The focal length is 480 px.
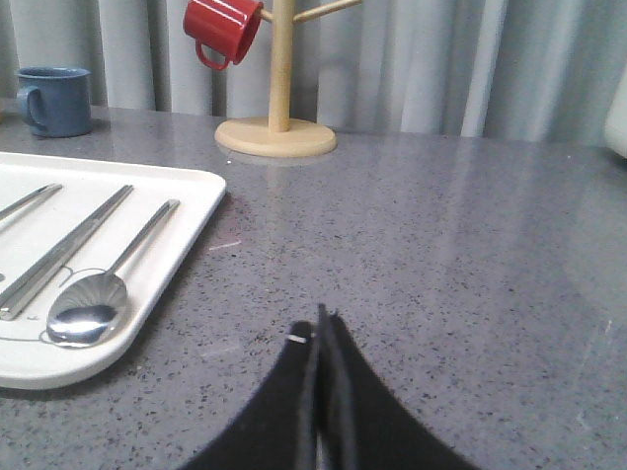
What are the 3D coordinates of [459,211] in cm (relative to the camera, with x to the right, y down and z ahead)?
(13.0, -2.1, 43.4)

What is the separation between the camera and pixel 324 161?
1.772ft

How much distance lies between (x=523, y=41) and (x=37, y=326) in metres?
0.654

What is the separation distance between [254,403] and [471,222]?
36.5 cm

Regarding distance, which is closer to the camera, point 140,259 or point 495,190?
point 140,259

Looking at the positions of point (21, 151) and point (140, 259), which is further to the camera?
point (21, 151)

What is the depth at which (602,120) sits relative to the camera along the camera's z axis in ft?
2.218

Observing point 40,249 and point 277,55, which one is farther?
point 277,55

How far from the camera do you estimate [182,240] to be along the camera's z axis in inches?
13.52

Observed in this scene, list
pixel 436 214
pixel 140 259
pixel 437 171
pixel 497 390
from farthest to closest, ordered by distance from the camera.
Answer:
1. pixel 437 171
2. pixel 436 214
3. pixel 140 259
4. pixel 497 390

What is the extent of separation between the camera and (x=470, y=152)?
61.6cm

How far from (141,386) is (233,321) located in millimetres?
61

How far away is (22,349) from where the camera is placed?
0.234 metres

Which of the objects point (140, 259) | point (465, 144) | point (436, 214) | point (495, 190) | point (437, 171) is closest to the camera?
point (140, 259)

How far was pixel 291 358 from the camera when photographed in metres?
0.093

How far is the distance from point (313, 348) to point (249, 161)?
44.1cm

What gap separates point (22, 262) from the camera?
1.000 feet

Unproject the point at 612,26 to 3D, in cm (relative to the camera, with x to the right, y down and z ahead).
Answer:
(39.0, -27.2, 63.3)

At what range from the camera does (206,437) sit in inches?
7.81

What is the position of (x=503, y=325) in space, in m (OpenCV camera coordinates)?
(0.109, 0.052, 0.283)

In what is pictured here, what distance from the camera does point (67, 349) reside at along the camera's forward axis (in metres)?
0.236

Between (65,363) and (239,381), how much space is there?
80 mm

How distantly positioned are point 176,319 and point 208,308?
0.062ft
